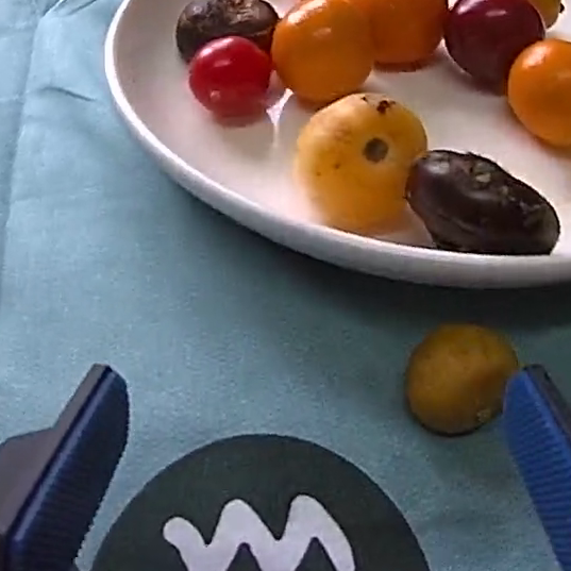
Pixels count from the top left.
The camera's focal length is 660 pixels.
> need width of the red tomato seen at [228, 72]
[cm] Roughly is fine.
3 cm
